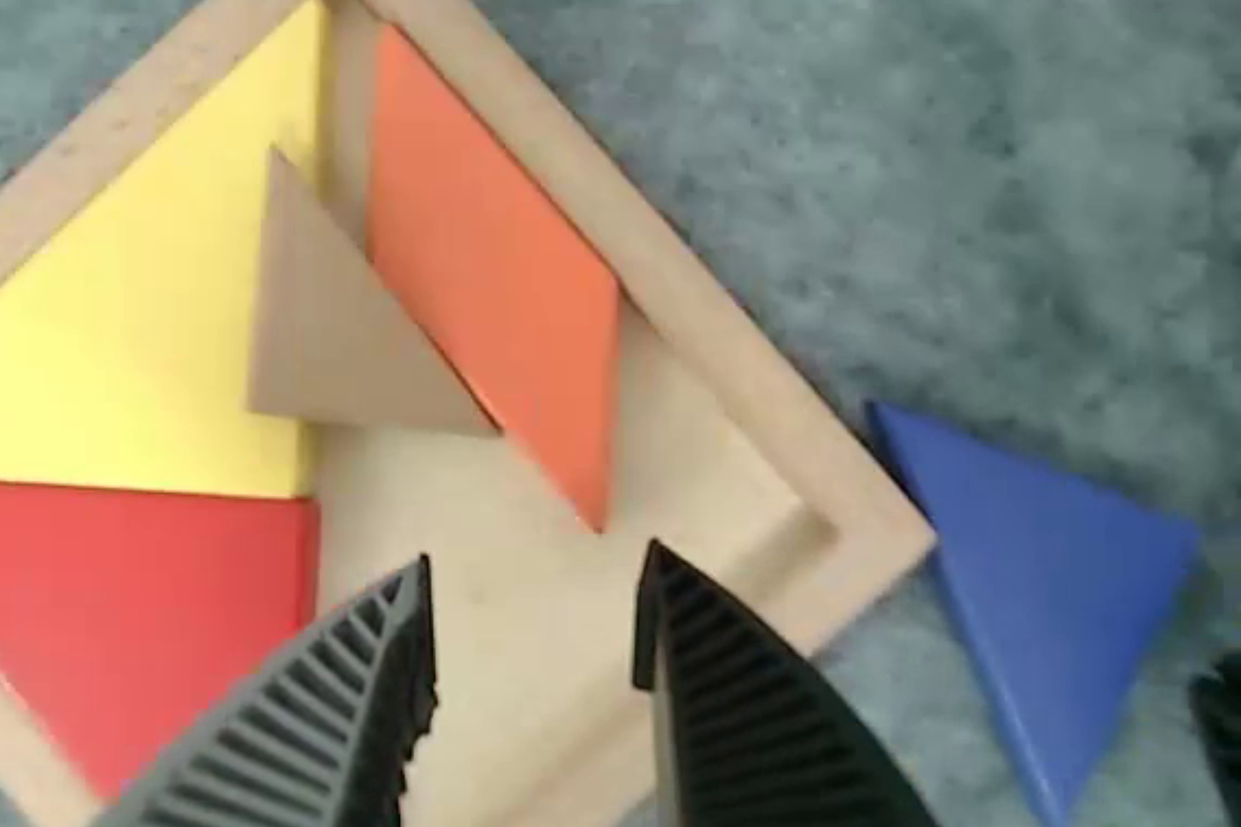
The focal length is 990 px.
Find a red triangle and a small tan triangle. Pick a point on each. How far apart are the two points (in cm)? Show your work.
Red triangle: at (84, 598), depth ~ 14.1 cm
Small tan triangle: at (346, 333), depth ~ 13.9 cm
Offset across the image ~ 5.3 cm
Depth offset = 14.1 - 13.9 = 0.2 cm
Total distance = sqrt(offset across the image**2 + depth offset**2) = sqrt(5.3**2 + 0.2**2) = 5.3 cm
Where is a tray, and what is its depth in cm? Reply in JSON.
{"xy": [738, 377], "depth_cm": 14.3}
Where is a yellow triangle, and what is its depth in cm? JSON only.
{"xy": [106, 357], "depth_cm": 14.1}
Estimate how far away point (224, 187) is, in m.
0.141
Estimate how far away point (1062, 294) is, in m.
0.147
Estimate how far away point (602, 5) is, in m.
0.146
